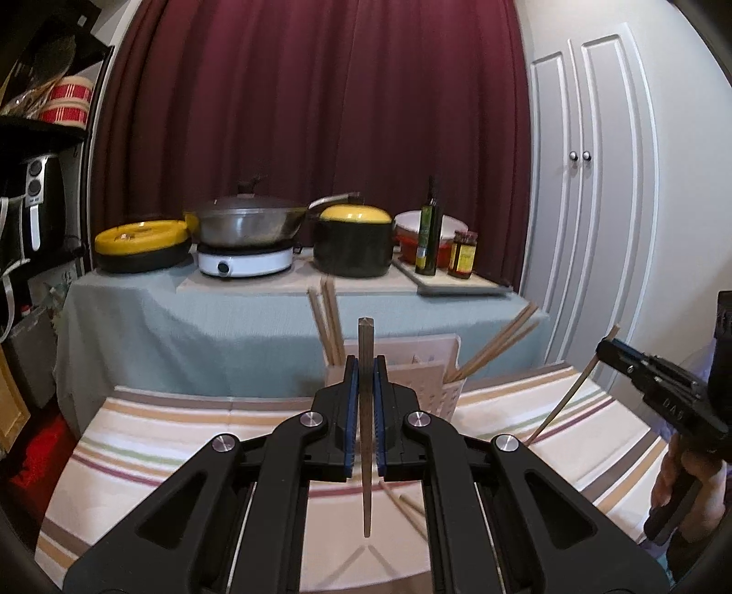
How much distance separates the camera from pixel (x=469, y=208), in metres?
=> 1.055 m
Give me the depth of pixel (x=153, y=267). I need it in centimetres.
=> 52.1 cm
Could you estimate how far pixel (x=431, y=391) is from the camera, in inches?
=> 13.0 in
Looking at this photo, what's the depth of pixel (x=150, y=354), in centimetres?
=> 46.4 cm
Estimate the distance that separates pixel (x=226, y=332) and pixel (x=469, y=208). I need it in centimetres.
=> 98.4 cm
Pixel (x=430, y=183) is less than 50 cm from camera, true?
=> no
